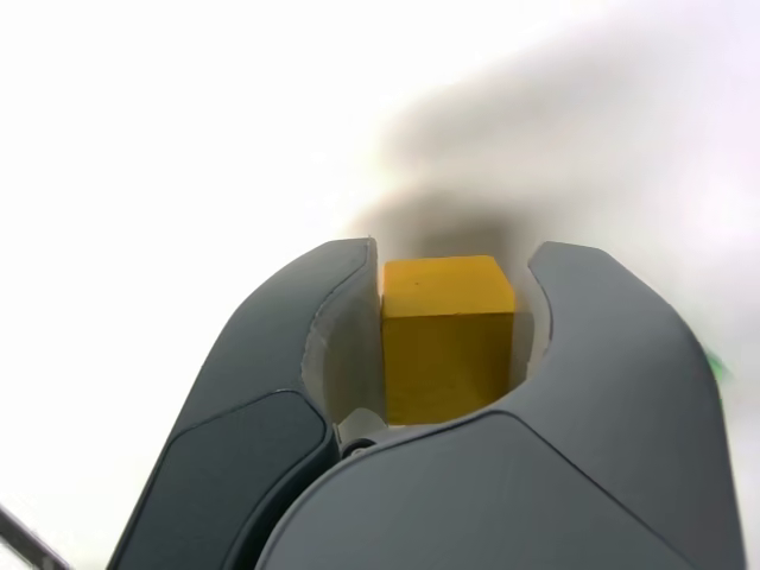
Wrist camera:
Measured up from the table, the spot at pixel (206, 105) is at 0 millimeters.
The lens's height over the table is 212 millimeters.
